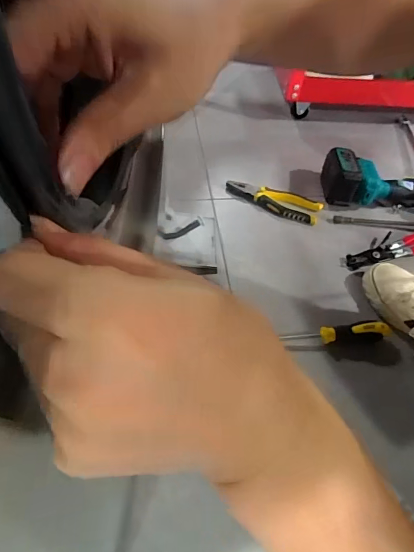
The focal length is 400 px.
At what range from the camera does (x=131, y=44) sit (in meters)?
0.15

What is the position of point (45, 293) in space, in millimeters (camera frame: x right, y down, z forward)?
(-45, 5, 111)

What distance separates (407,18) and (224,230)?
1.517ft

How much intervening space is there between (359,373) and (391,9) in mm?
432

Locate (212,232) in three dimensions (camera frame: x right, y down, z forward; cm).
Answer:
(1.0, -7.6, 69.7)

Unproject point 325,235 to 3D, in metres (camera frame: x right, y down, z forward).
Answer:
(0.213, -0.072, 0.716)

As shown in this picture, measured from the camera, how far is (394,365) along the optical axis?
0.55m

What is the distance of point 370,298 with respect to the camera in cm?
61.7

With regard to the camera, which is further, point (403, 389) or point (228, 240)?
point (228, 240)

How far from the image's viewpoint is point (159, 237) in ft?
2.10

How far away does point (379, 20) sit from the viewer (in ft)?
0.80

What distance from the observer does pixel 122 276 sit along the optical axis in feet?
0.39

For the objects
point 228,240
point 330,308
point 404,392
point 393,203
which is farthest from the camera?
point 393,203

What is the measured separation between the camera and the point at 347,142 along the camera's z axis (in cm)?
90.6

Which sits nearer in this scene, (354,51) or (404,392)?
(354,51)

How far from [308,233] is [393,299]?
193mm

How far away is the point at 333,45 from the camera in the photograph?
24.8 centimetres

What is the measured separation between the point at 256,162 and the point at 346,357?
0.47 meters

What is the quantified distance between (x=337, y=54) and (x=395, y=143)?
2.449 ft

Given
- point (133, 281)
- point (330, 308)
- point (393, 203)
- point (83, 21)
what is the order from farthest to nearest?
point (393, 203) > point (330, 308) > point (83, 21) > point (133, 281)

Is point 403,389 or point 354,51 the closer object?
point 354,51

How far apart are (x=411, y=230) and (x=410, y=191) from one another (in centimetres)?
7.5

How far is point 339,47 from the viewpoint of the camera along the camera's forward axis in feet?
0.83
